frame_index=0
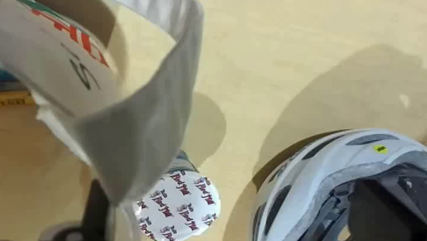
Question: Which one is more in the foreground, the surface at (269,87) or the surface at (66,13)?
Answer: The surface at (66,13)

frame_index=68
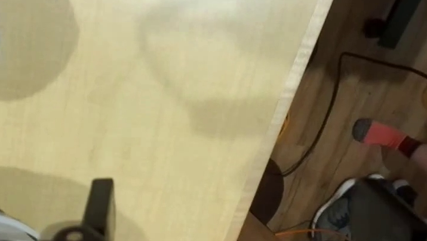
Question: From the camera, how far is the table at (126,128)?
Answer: 36.6 cm

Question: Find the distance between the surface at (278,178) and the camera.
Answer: 160.2 cm

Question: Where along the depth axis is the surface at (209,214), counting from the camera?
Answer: 45.2 cm

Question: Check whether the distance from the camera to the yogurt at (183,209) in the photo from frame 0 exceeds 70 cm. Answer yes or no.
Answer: No

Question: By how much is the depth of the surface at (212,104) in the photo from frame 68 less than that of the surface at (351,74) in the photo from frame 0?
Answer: 17.5 cm

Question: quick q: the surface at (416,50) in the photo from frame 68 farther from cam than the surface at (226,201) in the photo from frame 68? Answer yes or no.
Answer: Yes

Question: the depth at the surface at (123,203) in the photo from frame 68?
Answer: 39.6 cm

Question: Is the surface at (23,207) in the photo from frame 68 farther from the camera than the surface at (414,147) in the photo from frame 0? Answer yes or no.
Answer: No

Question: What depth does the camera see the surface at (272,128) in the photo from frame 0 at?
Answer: 57.2 cm

